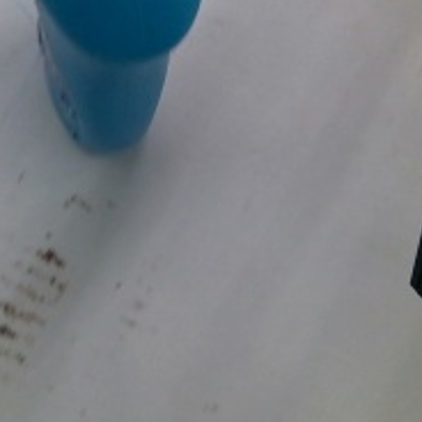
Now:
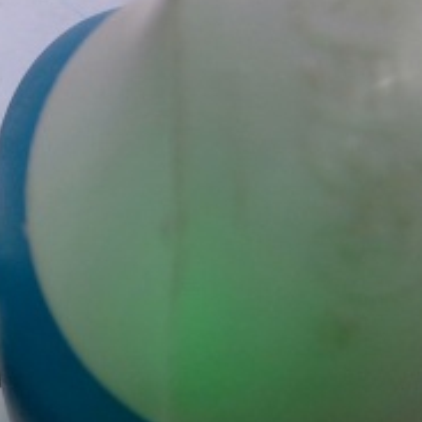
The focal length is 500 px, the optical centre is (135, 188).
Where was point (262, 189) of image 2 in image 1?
out of view
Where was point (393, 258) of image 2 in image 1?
out of view
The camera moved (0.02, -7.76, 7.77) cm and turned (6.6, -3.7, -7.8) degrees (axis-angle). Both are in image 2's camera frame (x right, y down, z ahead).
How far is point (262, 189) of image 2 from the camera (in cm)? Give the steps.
Match in image 1: out of view, so can't triangulate
Depth ≈ 6.8 cm
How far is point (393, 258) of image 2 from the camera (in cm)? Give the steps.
Match in image 1: out of view, so can't triangulate
Depth ≈ 6.7 cm
